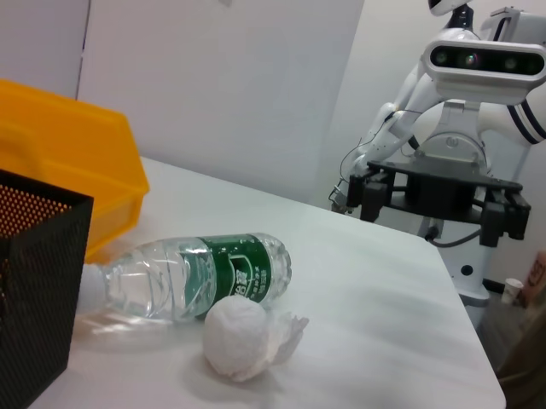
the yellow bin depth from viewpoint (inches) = 19
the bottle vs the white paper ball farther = bottle
